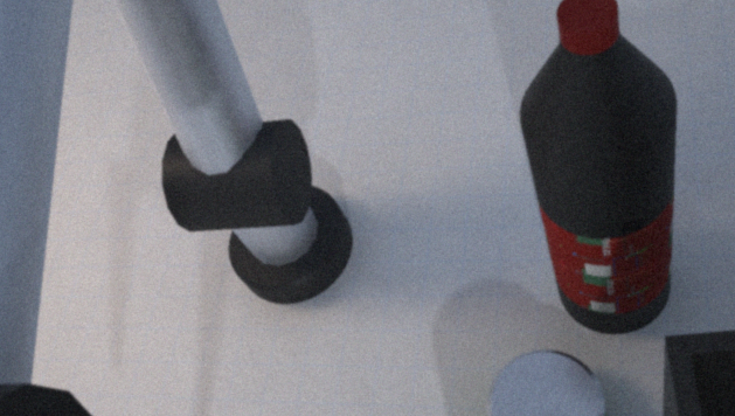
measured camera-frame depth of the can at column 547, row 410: 59 cm
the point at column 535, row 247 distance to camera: 70 cm
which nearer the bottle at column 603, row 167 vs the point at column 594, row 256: The bottle at column 603, row 167
